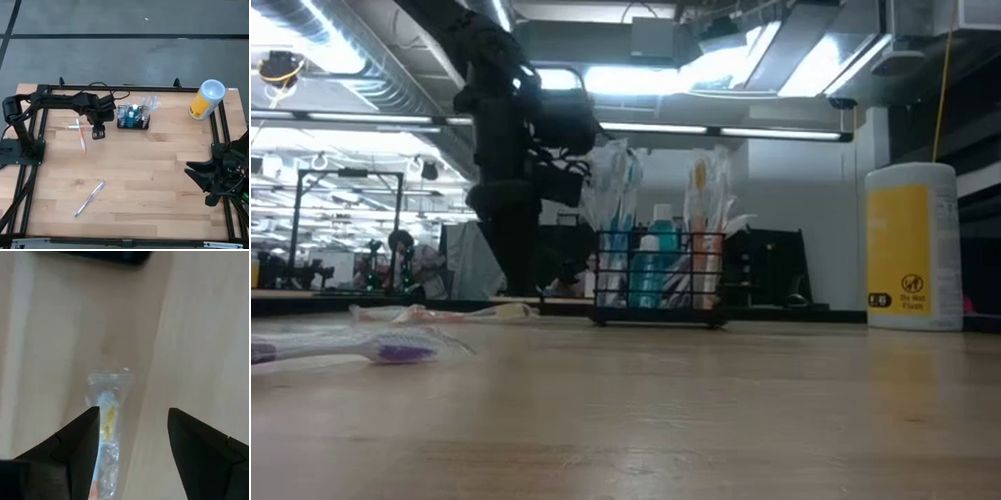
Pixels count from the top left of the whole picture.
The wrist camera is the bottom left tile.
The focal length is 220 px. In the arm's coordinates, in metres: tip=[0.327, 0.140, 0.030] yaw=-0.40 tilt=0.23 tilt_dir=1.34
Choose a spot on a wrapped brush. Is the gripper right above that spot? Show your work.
Wrapped brush: at (107, 423)
Going straight down, the gripper lands at: (130, 399)
Offset right in the image ≈ -0.015 m
Offset up in the image ≈ -0.017 m
Image right, in the arm's axes = (cos(yaw), sin(yaw)) = (cos(-0.40), sin(-0.40)) = (0.921, -0.389)
Image up, in the arm's axes = (-sin(yaw), cos(yaw)) = (0.389, 0.921)
Move = offset right × image right + offset up × image up = -0.015 × (0.921, -0.389) + (-0.017) × (0.389, 0.921) = (-0.020, -0.010) m
Target = tip + move = (0.327, 0.140) + (-0.020, -0.010) = (0.307, 0.130) m
Length of the move = √((-0.020)² + (-0.010)²) = 0.022 m
Lined up (within 0.02 m)? 0.022 ≥ 0.02, so no
